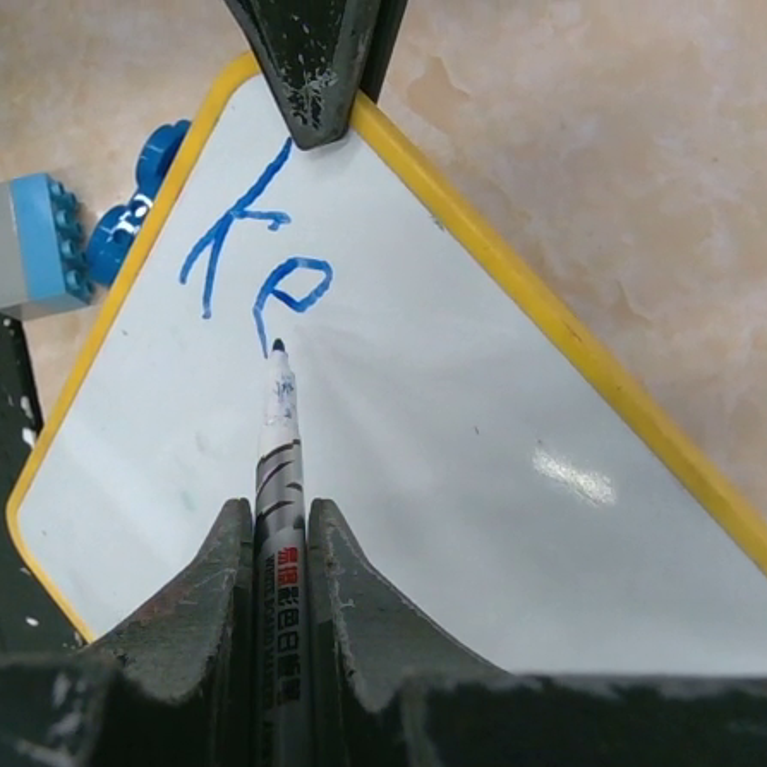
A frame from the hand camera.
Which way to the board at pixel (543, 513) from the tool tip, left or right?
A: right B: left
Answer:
A
